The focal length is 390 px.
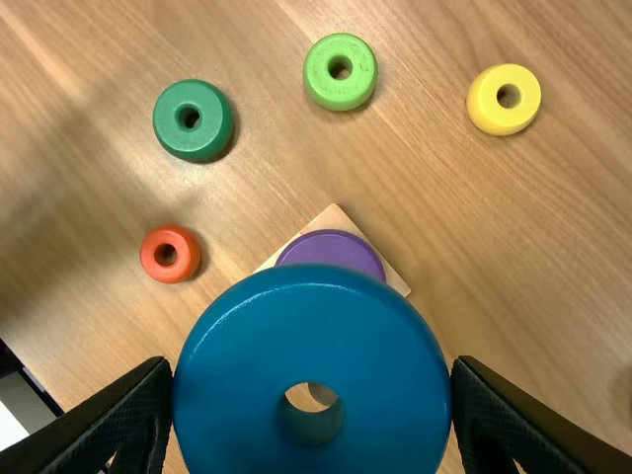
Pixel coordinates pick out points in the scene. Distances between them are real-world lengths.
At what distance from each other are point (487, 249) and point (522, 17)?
0.563 feet

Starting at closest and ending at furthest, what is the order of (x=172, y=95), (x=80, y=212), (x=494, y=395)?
1. (x=494, y=395)
2. (x=172, y=95)
3. (x=80, y=212)

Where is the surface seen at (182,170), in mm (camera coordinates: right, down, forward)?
(-98, -53, 293)

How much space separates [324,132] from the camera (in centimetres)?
28.7

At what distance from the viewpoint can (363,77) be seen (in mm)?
265

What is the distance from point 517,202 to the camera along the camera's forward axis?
0.282 m

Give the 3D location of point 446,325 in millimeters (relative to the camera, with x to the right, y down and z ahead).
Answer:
(104, 65, 289)

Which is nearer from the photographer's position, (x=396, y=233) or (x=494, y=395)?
(x=494, y=395)

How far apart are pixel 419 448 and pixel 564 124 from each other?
0.928 feet

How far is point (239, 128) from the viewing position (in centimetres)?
29.0

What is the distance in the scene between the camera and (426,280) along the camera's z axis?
288 millimetres

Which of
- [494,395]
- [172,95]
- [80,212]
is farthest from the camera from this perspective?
[80,212]

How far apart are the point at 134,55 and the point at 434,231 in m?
0.265

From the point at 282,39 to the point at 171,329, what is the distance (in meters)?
0.238

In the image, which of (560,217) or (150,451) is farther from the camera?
(560,217)

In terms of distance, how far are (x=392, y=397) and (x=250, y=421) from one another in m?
0.033

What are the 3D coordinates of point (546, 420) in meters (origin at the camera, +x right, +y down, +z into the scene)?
(0.038, 0.029, 0.061)

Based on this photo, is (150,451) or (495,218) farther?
(495,218)

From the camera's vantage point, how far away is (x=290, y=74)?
0.941ft

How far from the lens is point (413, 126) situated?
28.4 cm

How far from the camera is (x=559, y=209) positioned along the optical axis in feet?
0.922

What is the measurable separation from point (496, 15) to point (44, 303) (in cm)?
40.9

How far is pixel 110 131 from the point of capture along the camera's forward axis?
0.967 ft
